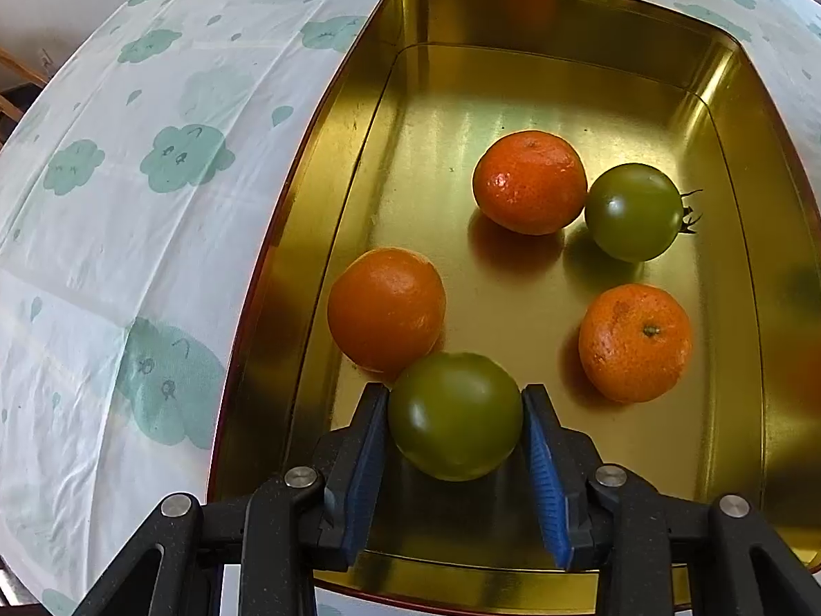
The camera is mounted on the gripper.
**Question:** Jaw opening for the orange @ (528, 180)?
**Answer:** 0.039 metres

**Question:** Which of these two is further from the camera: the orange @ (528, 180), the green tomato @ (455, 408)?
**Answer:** the orange

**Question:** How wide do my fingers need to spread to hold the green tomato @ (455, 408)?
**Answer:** 0.035 metres

